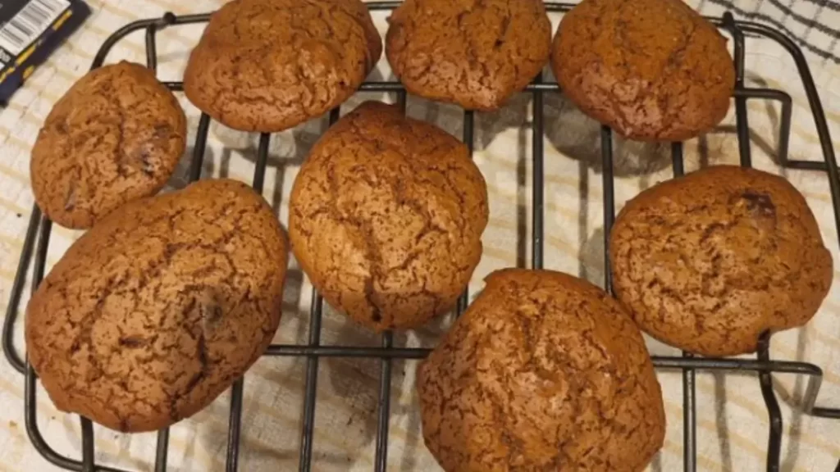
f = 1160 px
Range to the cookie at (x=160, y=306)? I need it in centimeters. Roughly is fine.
36 cm.

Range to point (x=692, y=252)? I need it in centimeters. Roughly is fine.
37 cm.

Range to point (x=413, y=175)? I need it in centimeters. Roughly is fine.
38 cm.

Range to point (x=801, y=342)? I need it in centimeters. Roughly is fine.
43 cm.

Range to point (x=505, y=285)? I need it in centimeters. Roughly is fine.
37 cm.

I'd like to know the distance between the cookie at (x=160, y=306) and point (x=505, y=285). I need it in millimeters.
109 mm.

